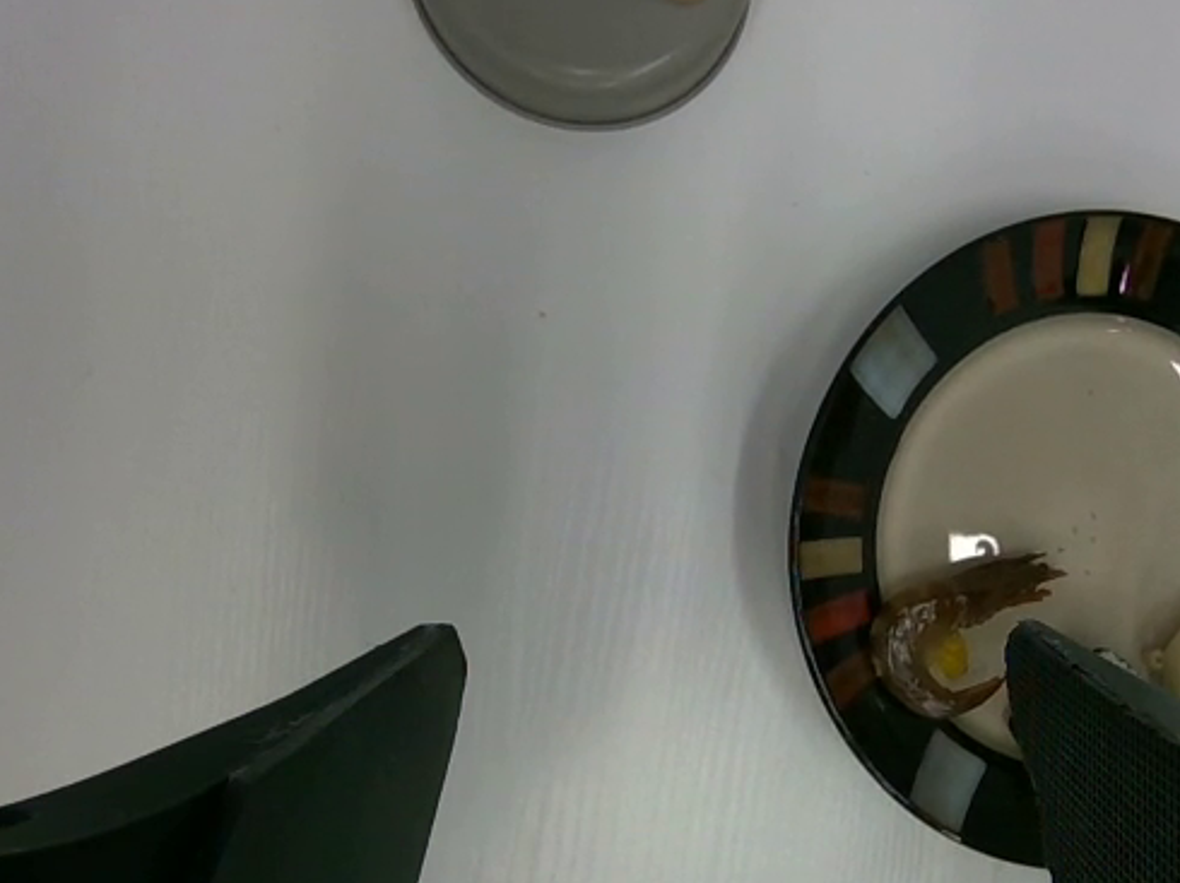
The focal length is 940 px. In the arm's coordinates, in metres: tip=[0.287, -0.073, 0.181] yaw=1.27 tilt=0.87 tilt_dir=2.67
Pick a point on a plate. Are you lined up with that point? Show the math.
Plate: pixel (1101, 393)
Spot straight below the gripper: (632, 577)
Gap right in the picture ≈ 0.164 m
Gap up in the picture ≈ 0.062 m
Picture right, in the arm's axes = (cos(yaw), sin(yaw)) = (cos(1.27), sin(1.27)) = (0.296, 0.955)
Picture up, in the arm's axes = (-sin(yaw), cos(yaw)) = (-0.955, 0.296)
Move = gap right × picture right + gap up × picture up = 0.164 × (0.296, 0.955) + 0.062 × (-0.955, 0.296) = (-0.011, 0.175) m
Target = tip + move = (0.287, -0.073) + (-0.011, 0.175) = (0.276, 0.102) m
Length of the move = √((-0.011)² + 0.175²) = 0.175 m
Lined up (within 0.02 m)? 0.175 ≥ 0.02, so no
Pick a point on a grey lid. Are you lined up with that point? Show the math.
Grey lid: pixel (567, 32)
Spot straight below the gripper: (632, 577)
Gap right in the picture ≈ -0.021 m
Gap up in the picture ≈ 0.166 m
Picture right, in the arm's axes = (cos(yaw), sin(yaw)) = (cos(1.27), sin(1.27)) = (0.296, 0.955)
Picture up, in the arm's axes = (-sin(yaw), cos(yaw)) = (-0.955, 0.296)
Move = gap right × picture right + gap up × picture up = -0.021 × (0.296, 0.955) + 0.166 × (-0.955, 0.296) = (-0.165, 0.029) m
Target = tip + move = (0.287, -0.073) + (-0.165, 0.029) = (0.122, -0.044) m
Length of the move = √((-0.165)² + 0.029²) = 0.168 m
Lined up (within 0.02 m)? 0.168 ≥ 0.02, so no
